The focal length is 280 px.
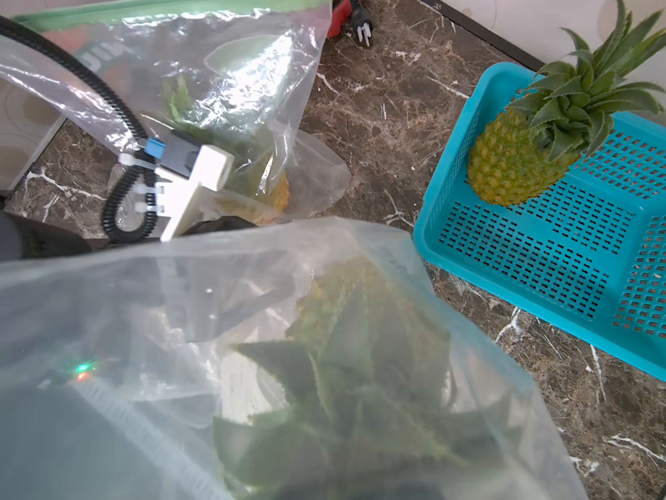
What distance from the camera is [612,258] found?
395 millimetres

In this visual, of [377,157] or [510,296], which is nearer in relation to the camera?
[510,296]

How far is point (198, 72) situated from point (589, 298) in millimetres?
558

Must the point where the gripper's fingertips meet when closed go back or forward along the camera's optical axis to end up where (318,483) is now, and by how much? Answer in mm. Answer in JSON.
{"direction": "forward", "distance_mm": 63}

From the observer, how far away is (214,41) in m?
0.204

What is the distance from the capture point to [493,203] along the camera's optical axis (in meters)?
0.406

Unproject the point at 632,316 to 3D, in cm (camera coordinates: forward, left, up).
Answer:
(35.6, -41.9, -8.6)

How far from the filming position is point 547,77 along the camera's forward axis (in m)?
0.243

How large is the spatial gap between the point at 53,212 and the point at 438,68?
712 mm

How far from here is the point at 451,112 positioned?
0.452 m

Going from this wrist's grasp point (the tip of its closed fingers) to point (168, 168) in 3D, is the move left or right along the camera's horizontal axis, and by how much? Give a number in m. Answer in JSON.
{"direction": "left", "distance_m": 0.137}

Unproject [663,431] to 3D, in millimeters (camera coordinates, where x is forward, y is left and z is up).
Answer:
(370, -483, -247)

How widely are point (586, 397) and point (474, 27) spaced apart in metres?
0.596

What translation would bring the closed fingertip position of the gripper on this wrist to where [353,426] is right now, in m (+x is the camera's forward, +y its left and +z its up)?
(-0.019, 0.003, 0.005)

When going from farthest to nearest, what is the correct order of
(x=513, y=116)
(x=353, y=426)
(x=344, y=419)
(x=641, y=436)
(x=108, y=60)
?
(x=641, y=436)
(x=513, y=116)
(x=108, y=60)
(x=344, y=419)
(x=353, y=426)

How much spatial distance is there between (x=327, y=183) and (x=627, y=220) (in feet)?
1.558

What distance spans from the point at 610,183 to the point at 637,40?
0.274m

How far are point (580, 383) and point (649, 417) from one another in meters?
0.103

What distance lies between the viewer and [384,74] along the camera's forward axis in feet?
1.555

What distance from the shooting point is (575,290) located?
399 mm

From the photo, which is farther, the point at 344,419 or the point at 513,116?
the point at 513,116

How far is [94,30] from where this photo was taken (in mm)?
194

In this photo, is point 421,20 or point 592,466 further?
point 421,20

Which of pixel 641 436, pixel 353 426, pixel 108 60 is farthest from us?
pixel 641 436

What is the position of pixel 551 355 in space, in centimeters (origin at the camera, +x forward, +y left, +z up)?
(40.0, -33.3, -15.0)

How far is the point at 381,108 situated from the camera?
46.9cm

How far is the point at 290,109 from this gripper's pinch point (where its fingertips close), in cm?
23.2
